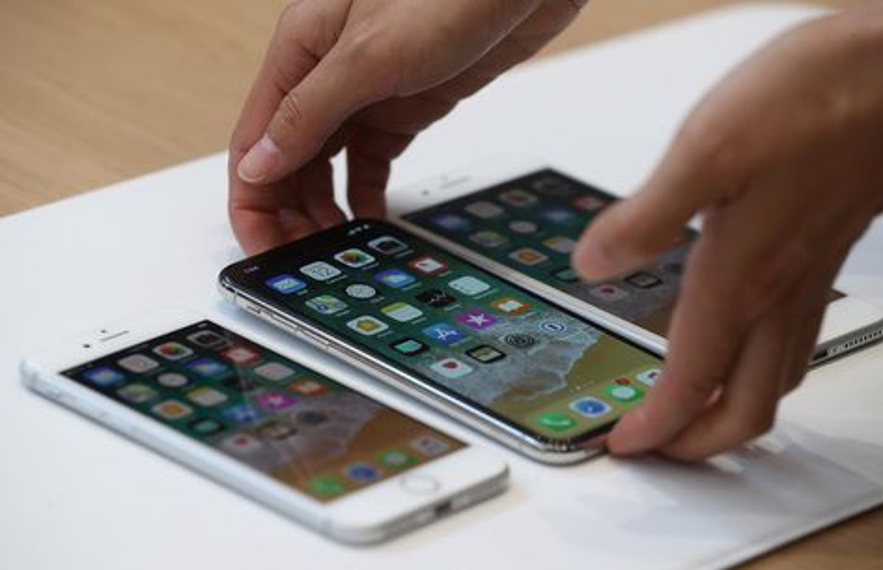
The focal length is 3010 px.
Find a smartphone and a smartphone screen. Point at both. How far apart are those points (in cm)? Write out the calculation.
Smartphone: at (266, 425), depth: about 86.6 cm
Smartphone screen: at (456, 329), depth: about 92.7 cm
Difference across the image: about 6.1 cm
Depth difference = 92.7 - 86.6 = 6.1 cm
Straight-line distance = sqrt(difference across the image^2 + depth difference^2) = sqrt(6.1^2 + 6.1^2) = 8.6 cm
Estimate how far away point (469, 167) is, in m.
1.058
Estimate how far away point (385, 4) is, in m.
0.970
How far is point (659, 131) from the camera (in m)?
1.136
